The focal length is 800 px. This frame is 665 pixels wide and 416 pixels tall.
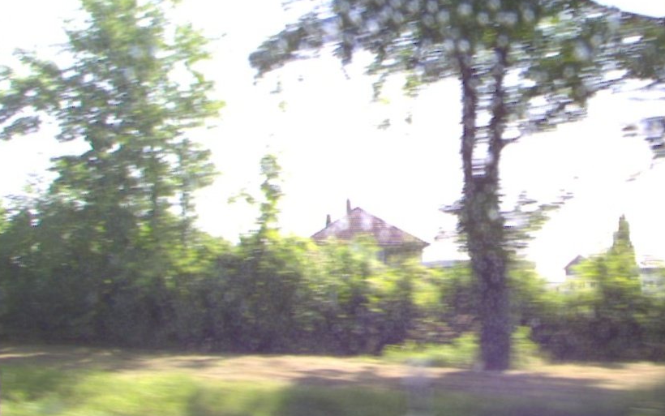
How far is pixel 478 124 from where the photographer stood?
16.7 meters

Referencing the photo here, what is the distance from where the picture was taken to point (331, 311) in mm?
21838

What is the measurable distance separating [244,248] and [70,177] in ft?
15.8

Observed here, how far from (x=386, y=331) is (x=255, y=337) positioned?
137 inches

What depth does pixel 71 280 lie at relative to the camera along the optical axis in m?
23.1

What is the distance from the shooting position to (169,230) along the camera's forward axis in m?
20.3

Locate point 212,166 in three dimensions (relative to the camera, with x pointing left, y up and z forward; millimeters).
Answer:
(2663, 868, 18919)

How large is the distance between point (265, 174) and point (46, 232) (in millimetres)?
5245

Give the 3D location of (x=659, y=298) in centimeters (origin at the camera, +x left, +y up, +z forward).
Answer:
(-817, -213, 1889)

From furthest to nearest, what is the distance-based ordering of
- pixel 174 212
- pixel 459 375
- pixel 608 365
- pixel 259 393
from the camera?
1. pixel 174 212
2. pixel 608 365
3. pixel 459 375
4. pixel 259 393

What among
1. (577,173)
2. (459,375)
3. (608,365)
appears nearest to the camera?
(459,375)

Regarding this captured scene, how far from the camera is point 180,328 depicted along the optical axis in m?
22.1

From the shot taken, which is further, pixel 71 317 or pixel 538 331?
pixel 71 317

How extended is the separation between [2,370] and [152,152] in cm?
1512

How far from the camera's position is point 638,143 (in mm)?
8928

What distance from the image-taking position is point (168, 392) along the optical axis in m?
12.2

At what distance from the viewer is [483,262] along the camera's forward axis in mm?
15916

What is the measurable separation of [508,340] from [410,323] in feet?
15.9

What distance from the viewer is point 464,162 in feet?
54.1

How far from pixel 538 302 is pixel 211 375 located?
973 cm

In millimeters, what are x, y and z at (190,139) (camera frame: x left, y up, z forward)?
(3341, 1548, 20337)

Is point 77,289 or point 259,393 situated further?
point 77,289
